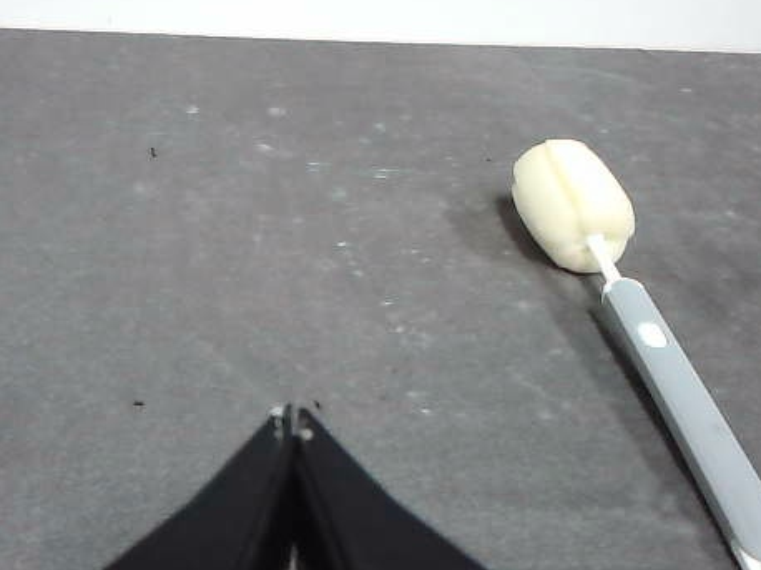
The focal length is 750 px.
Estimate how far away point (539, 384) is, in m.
0.333
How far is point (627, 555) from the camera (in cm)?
26.1
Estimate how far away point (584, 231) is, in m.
0.394
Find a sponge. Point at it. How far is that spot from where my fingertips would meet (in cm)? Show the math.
Where the fingertips would meet: pixel (297, 463), depth ≈ 12.3 cm
Sponge: pixel (569, 198), depth ≈ 39.8 cm
Ahead = object depth − fingertip depth = 39.8 − 12.3 = 27.5 cm
Right of the fingertips ≈ 14.5 cm
Down from the fingertips ≈ -7.4 cm
Straight-line distance = √(ahead² + right² + down²) = √(27.5² + 14.5² + (-7.4)²) = 32.0 cm
